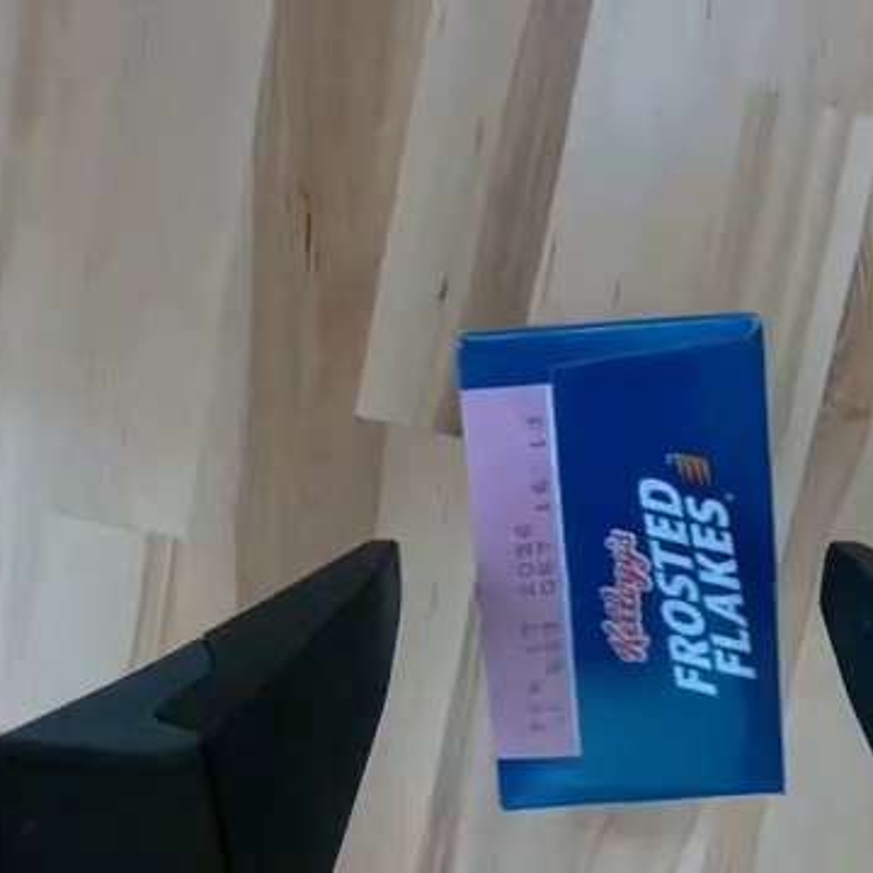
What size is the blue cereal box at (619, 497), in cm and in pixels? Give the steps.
Real size ≈ 6.8 cm
Edge pixels: (608, 322), (639, 799)
Apparent size = √((639 - 608)² + (799 - 322)²) = 478 px
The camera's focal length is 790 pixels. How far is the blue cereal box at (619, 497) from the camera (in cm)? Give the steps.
Distance from the camera = focal length · real size / apparent size = 790 · 6.8 / 478 = 11.2 cm
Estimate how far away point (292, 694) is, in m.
0.07
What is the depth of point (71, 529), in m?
0.24
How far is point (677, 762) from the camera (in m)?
0.11
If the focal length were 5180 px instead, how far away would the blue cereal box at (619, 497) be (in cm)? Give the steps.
Distance from the camera = focal length · real size / apparent size = 5180 · 6.8 / 478 = 73.7 cm
